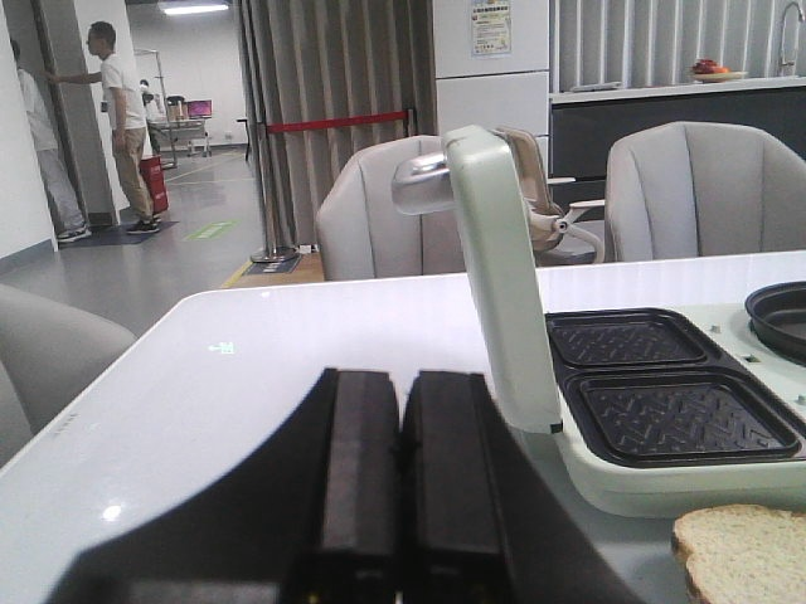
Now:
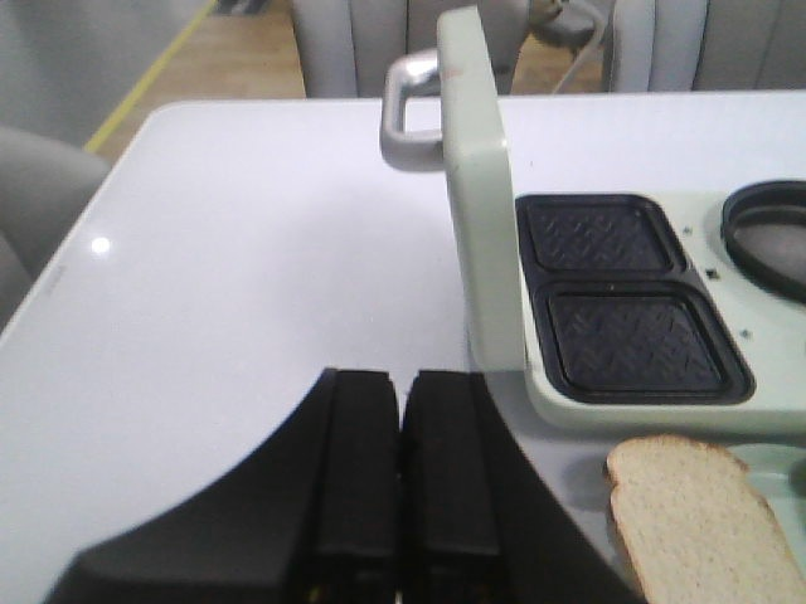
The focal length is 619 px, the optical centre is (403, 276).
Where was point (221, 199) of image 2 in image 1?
[241, 354]
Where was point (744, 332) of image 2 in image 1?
[800, 399]
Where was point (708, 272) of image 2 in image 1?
[745, 358]
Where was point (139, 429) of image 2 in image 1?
hidden
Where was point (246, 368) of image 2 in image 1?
hidden
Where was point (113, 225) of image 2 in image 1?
[132, 380]
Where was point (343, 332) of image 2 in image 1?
hidden
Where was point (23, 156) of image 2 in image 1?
[56, 324]
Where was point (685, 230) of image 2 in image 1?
[713, 330]
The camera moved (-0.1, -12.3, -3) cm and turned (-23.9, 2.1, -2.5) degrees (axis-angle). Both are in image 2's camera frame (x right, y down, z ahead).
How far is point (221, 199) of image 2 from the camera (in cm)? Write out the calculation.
In image 1: (241, 354)
Lens distortion: small
Without the rotation = (241, 354) rotated by (23.9, -2.1, 2.5) degrees = (212, 81)
Shift in y = 81 - 199 = -118 px
Pixels from centre = 81 - 276 = -195 px
Depth = (focal length · move down - pixels from centre · move ahead) / shift = (619 · (-12.3) - (-195) · (-3)) / (-118) = (-7613.7 - 585) / (-118) = -8198.7 / (-118) = 69.5 cm
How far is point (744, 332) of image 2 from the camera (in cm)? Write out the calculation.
In image 1: (800, 399)
Lens distortion: small
Without the rotation = (800, 399) rotated by (23.9, -2.1, 2.5) degrees = (769, 154)
Shift in y = 154 - 332 = -178 px
Pixels from centre = 154 - 276 = -122 px
Depth = (focal length · move down - pixels from centre · move ahead) / shift = (619 · (-12.3) - (-122) · (-3)) / (-178) = (-7613.7 - 366) / (-178) = -7979.7 / (-178) = 44.8 cm
